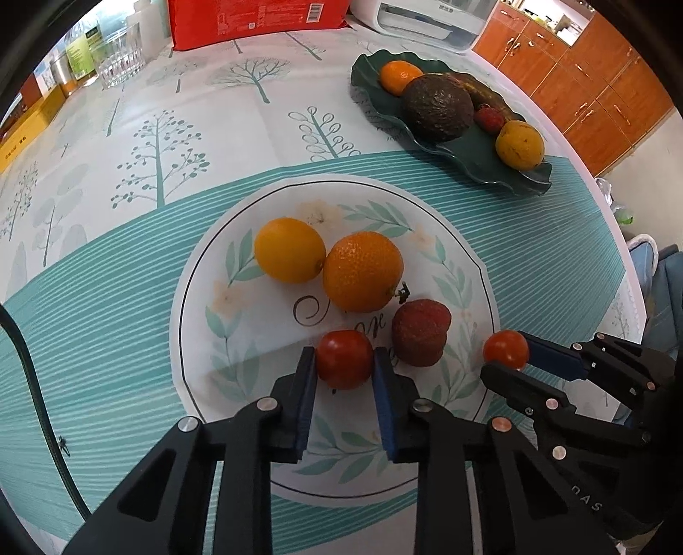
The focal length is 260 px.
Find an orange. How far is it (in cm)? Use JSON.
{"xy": [363, 264], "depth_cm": 11.3}
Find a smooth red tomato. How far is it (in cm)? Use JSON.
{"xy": [345, 355], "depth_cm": 11.0}
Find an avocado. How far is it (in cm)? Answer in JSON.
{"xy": [437, 109], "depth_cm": 14.9}
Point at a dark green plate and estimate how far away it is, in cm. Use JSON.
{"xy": [473, 153], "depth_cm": 20.1}
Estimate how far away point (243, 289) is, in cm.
13.5
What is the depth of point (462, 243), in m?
0.171
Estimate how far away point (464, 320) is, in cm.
15.3
